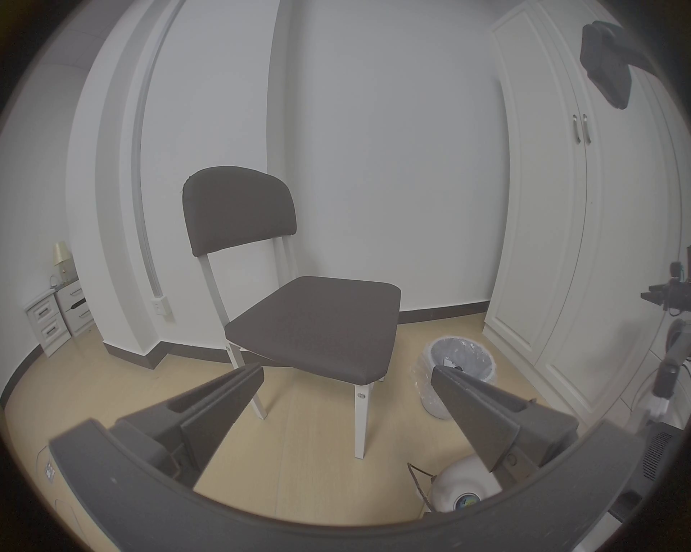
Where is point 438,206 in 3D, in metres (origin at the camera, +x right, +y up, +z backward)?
(0.480, 0.366, -0.870)

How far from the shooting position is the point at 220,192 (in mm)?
355

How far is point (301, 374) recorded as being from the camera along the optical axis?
761mm

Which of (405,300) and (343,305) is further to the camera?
(405,300)

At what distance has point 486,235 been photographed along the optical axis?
940mm

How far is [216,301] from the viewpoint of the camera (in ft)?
1.257

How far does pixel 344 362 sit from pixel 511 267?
0.928 m

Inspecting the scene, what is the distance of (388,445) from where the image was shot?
46.1cm

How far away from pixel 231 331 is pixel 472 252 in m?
1.208

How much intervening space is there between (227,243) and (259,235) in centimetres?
10.6

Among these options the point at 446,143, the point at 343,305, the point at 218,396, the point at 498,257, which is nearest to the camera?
the point at 218,396

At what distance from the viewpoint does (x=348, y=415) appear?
0.575 meters

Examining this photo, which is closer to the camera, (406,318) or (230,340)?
(230,340)

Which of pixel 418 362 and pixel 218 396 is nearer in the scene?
pixel 218 396

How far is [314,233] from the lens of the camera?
0.882 meters

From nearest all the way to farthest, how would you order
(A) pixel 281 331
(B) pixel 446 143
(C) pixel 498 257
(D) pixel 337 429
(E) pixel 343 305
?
1. (A) pixel 281 331
2. (E) pixel 343 305
3. (D) pixel 337 429
4. (B) pixel 446 143
5. (C) pixel 498 257

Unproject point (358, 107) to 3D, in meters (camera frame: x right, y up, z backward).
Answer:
(0.062, 0.788, -0.674)

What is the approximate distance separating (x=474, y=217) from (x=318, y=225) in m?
0.867

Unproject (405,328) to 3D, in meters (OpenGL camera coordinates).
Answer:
(0.356, -0.310, -1.057)

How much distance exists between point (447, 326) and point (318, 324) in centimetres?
96.7

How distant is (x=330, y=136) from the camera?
0.722 m

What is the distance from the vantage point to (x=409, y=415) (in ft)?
1.830

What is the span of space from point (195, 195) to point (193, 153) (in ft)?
1.250
